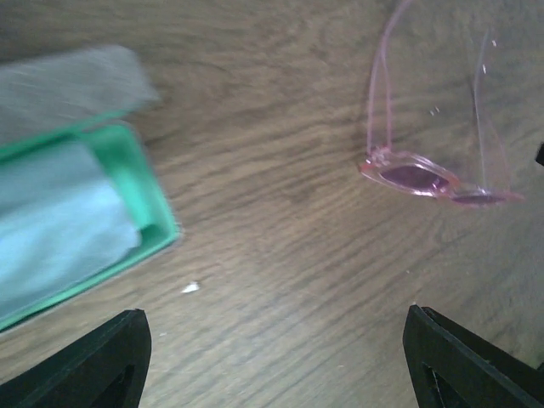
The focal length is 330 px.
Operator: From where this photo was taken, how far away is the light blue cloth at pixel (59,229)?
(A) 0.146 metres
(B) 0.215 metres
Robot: (A)
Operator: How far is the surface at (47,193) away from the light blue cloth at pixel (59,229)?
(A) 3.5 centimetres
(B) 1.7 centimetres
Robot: (B)
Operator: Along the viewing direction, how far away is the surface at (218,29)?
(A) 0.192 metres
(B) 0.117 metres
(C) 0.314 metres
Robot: (A)
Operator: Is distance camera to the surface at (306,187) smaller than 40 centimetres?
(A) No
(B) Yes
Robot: (B)
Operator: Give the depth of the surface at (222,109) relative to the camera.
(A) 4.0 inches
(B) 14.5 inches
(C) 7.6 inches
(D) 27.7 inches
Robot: (C)
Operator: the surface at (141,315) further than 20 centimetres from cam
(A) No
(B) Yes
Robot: (A)
